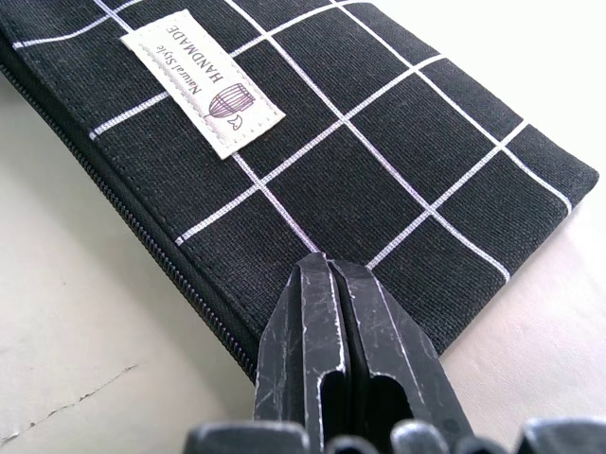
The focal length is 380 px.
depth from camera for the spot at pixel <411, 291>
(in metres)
0.100
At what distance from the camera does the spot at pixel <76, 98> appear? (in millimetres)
108
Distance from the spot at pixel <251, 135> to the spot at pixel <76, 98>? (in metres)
0.052
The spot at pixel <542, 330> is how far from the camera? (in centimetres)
11.5
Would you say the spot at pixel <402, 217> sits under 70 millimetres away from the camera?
No.
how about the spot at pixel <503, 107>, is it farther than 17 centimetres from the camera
No.
